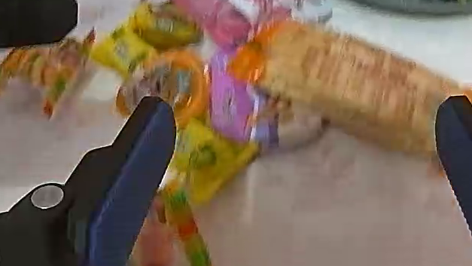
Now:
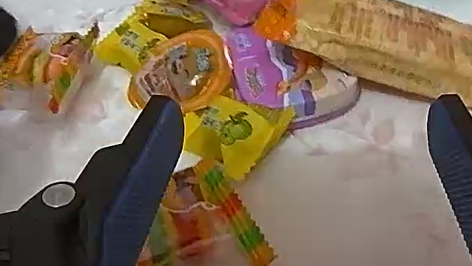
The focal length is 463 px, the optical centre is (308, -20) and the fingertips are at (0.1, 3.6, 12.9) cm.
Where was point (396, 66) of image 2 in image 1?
[356, 115]
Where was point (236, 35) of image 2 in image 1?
[220, 55]
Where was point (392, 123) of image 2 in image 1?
[352, 161]
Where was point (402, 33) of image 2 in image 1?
[367, 84]
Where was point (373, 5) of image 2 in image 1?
[345, 50]
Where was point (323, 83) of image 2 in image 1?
[290, 117]
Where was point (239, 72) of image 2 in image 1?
[216, 97]
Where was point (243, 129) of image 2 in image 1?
[209, 157]
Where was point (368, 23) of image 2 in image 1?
[336, 70]
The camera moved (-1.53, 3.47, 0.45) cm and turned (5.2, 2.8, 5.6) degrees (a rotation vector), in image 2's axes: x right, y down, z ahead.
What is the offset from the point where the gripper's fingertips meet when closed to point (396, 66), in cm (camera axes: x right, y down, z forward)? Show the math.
In image 1: (356, 115)
Lens distortion: small
Without the rotation = (356, 115) rotated by (-5.2, -2.8, -5.6) degrees = (350, 157)
Shift in y = 157 - 66 = 91 px
Pixels from centre = 157 - (-20) = 177 px
Depth = (focal length * move down - pixels from centre * move ahead) / shift = (463 * 3.47 - 177 * 0.45) / 91 = (1606.61 - 79.65) / 91 = 1526.96 / 91 = 16.8 cm
Right of the camera = (x - centre x) * depth / focal length = (396 - 308) * 16.8 / 463 = 3.2 cm
Down from the camera = (y - centre y) * depth / focal length = (66 - (-20)) * 16.8 / 463 = 3.1 cm
Offset = (right, down, depth) - fingertips = (3.2, 3.1, 16.8) - (0.1, 3.6, 12.9) = (3.1, -0.5, 3.9) cm
Between the fingers? no
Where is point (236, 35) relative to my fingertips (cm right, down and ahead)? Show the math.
In image 1: (220, 55)
Lens distortion: small
Without the rotation = (220, 55) rotated by (-5.2, -2.8, -5.6) degrees = (204, 110)
Shift in y = 110 - 35 = 75 px
Pixels from centre = 110 - (-20) = 130 px
Depth = (focal length * move down - pixels from centre * move ahead) / shift = (463 * 3.47 - 130 * 0.45) / 75 = (1606.61 - 58.5) / 75 = 1548.11 / 75 = 20.6 cm
Right of the camera = (x - centre x) * depth / focal length = (236 - 308) * 20.6 / 463 = -3.2 cm
Down from the camera = (y - centre y) * depth / focal length = (35 - (-20)) * 20.6 / 463 = 2.4 cm
Offset = (right, down, depth) - fingertips = (-3.2, 2.4, 20.6) - (0.1, 3.6, 12.9) = (-3.3, -1.2, 7.7) cm
Between the fingers? no
